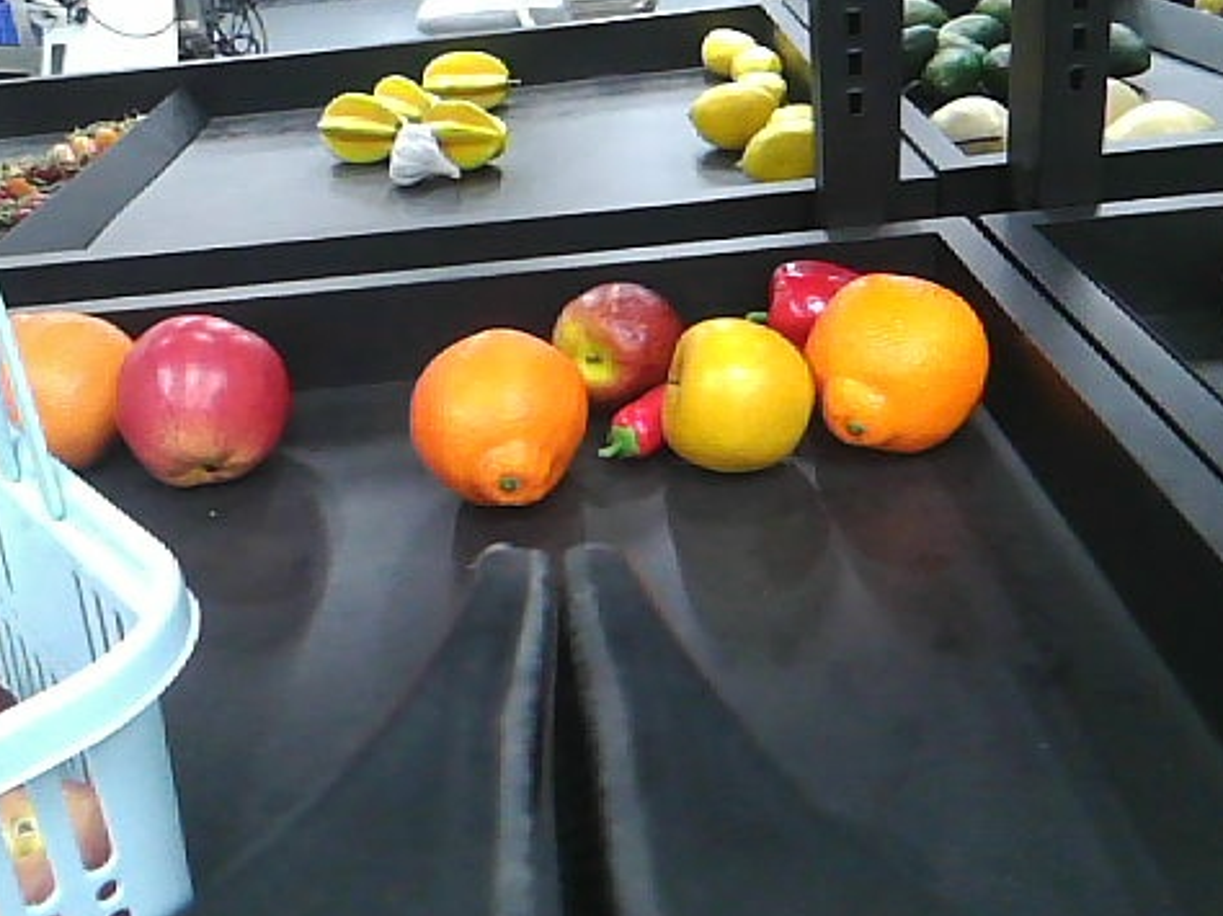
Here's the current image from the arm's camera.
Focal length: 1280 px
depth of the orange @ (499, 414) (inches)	25
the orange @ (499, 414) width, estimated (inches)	4
